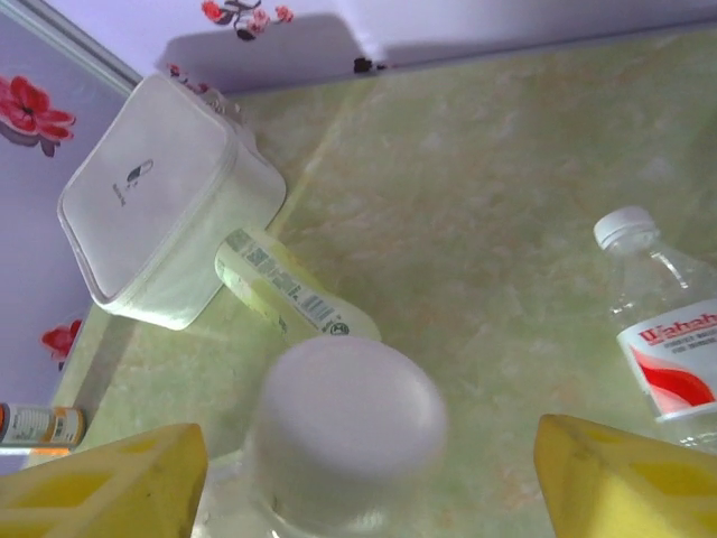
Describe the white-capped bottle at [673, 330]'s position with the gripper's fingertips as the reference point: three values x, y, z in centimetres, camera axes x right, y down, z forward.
(15.9, -0.6, 12.9)
